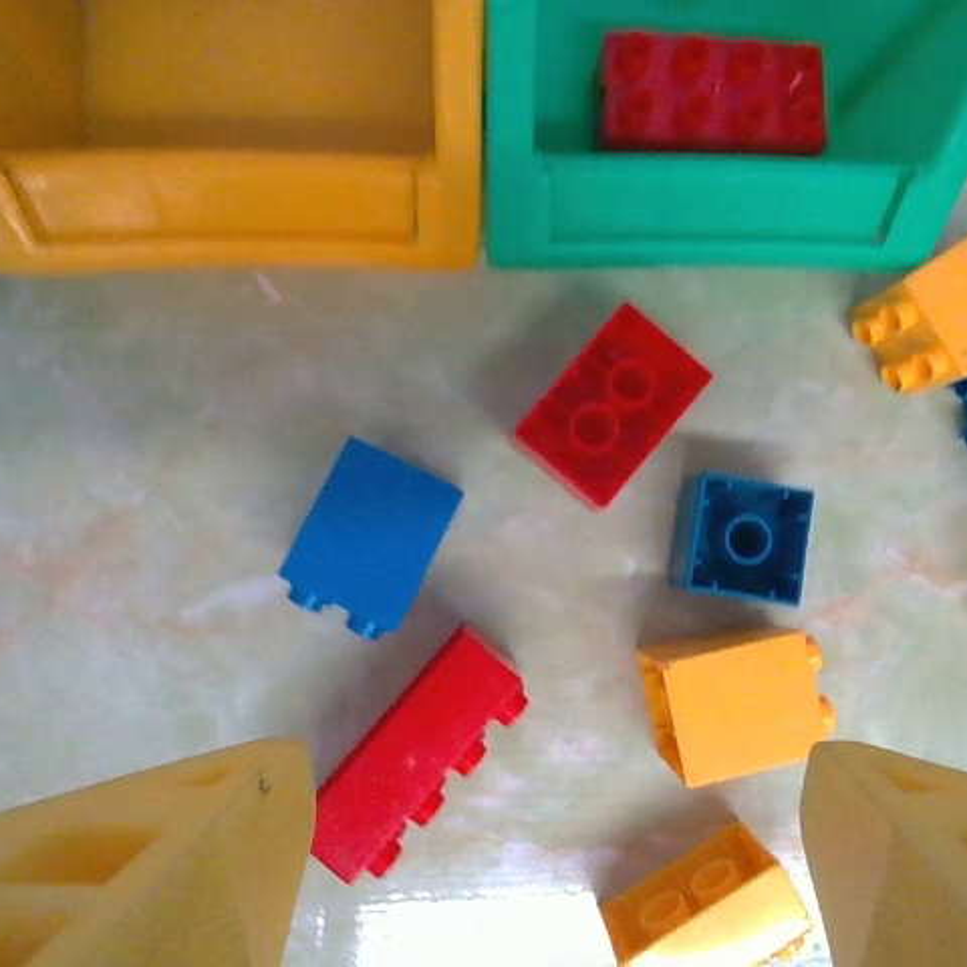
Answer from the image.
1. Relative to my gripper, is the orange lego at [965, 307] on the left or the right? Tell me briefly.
Easy: right.
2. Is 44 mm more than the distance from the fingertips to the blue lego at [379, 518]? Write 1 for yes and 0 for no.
0
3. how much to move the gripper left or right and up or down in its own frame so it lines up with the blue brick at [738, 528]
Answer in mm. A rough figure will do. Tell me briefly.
Go 50 mm to the right and 46 mm down.
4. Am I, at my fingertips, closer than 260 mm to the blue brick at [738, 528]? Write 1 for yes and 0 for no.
1
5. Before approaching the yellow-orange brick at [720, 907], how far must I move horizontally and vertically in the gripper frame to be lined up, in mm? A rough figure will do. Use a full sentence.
The gripper should go 41 mm to the right and 116 mm down.
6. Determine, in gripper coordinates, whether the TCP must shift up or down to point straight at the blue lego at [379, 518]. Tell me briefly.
Shift down.
